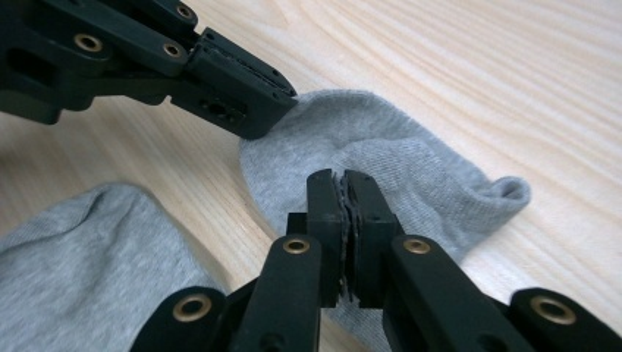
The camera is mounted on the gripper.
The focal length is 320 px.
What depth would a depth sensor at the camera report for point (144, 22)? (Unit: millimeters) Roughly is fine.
about 103 millimeters

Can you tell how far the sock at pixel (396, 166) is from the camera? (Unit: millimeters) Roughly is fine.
about 111 millimeters

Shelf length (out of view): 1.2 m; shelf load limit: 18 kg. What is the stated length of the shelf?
1.2 m

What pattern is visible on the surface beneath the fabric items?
A wood-grain pattern

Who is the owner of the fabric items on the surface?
The photo does not indicate who owns them.

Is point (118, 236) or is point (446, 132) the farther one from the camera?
point (446, 132)

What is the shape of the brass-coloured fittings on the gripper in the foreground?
Round, ring-like

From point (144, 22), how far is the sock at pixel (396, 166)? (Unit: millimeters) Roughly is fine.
about 97 millimeters

